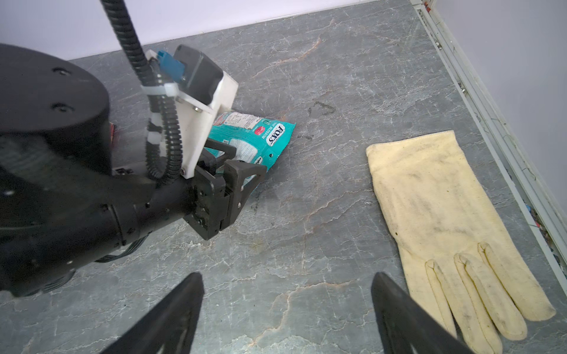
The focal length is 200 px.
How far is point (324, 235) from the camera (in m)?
0.28
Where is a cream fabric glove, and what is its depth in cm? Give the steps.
Pixel: (444, 214)
Edges: (403, 268), (498, 214)
Apparent size = √((498 - 403)² + (268 - 214)²) = 109 px
Physical size ≈ 13.8 cm
Depth = focal length · physical size / apparent size = 200 · 13.8 / 109 = 25.3 cm
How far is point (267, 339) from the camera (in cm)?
23.7
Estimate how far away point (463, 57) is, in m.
0.42
